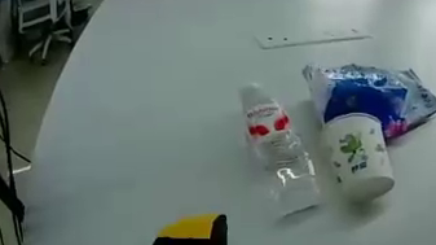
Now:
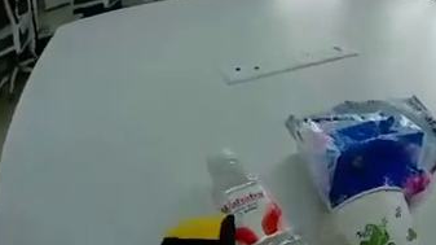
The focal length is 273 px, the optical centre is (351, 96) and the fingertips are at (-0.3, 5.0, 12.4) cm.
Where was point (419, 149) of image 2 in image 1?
[403, 103]
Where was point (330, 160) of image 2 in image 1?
[328, 90]
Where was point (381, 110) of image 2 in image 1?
[378, 73]
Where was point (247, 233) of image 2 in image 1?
[262, 128]
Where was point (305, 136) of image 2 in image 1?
[315, 77]
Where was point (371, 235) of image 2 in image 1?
[349, 141]
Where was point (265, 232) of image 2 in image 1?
[275, 129]
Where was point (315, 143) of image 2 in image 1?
[321, 82]
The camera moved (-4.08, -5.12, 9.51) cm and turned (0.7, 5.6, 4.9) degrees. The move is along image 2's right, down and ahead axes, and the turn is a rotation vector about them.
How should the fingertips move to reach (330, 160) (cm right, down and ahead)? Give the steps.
Match in image 1: (328, 90)
Lens distortion: small
Corrected for the turn = (328, 90) rotated by (-0.7, -5.6, -4.9) degrees = (301, 96)
Shift in y = 96 - 160 = -64 px
Pixels from centre = 96 - 96 = 0 px
Depth = (focal length * move down - pixels from centre * move ahead) / shift = (273 * (-5.12) - 0 * 9.51) / (-64) = (-1397.76 - 0) / (-64) = -1397.76 / (-64) = 21.8 cm
Right of the camera = (x - centre x) * depth / focal length = (330 - 351) * 21.8 / 273 = -1.7 cm
Down from the camera = (y - centre y) * depth / focal length = (160 - 96) * 21.8 / 273 = 5.1 cm
Offset = (right, down, depth) - fingertips = (-1.7, 5.1, 21.8) - (-0.3, 5.0, 12.4) = (-1.4, 0.1, 9.4) cm
Is that point where the fingertips would close? no
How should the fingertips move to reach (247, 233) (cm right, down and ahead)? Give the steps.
Match in image 1: (262, 128)
Lens distortion: too large to triangulate
Depth by eye: about 16.6 cm
Right of the camera: about -7.4 cm
Down from the camera: about 9.7 cm
Offset = (right, down, depth) - fingertips = (-7.4, 9.7, 16.6) - (-0.3, 5.0, 12.4) = (-7.1, 4.7, 4.2) cm
Is that point where the fingertips would close? no
